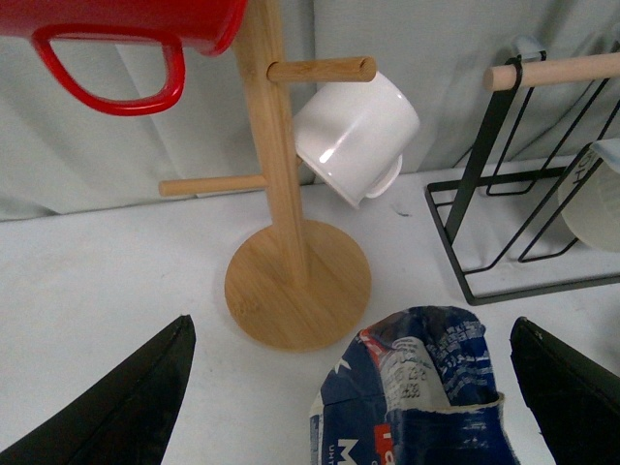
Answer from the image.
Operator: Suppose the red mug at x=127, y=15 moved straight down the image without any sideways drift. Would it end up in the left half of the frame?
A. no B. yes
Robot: B. yes
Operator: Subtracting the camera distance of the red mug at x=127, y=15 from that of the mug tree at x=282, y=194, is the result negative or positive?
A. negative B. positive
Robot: B. positive
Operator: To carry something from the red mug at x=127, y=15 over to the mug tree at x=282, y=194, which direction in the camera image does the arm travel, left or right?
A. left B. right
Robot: B. right
